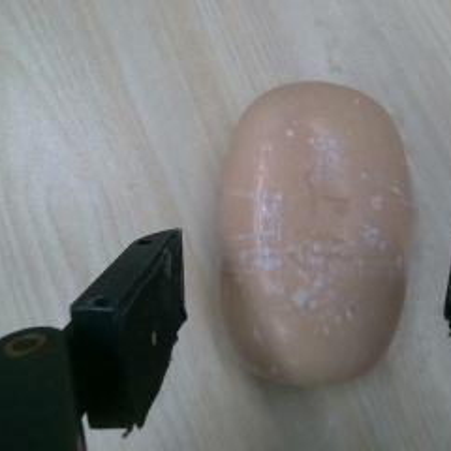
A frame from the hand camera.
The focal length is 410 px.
For a two-finger grasp, how wide is the peach-coloured soap bar @ (312, 207)?
(A) 5.5 cm
(B) 18.9 cm
(C) 2.9 cm
(D) 10.2 cm
A
Give me the longest visible dimension of the peach-coloured soap bar @ (312, 207).
(A) 9.1 cm
(B) 3.2 cm
(C) 4.5 cm
(D) 6.4 cm
A
